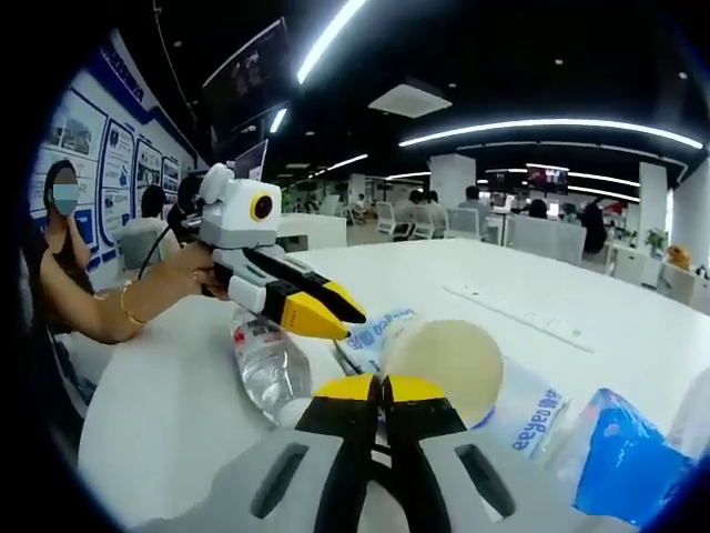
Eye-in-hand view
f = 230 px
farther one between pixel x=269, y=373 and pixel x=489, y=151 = pixel x=489, y=151
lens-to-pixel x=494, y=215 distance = 11.8 feet
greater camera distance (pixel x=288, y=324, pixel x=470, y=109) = pixel x=470, y=109
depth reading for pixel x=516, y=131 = 11.3 feet
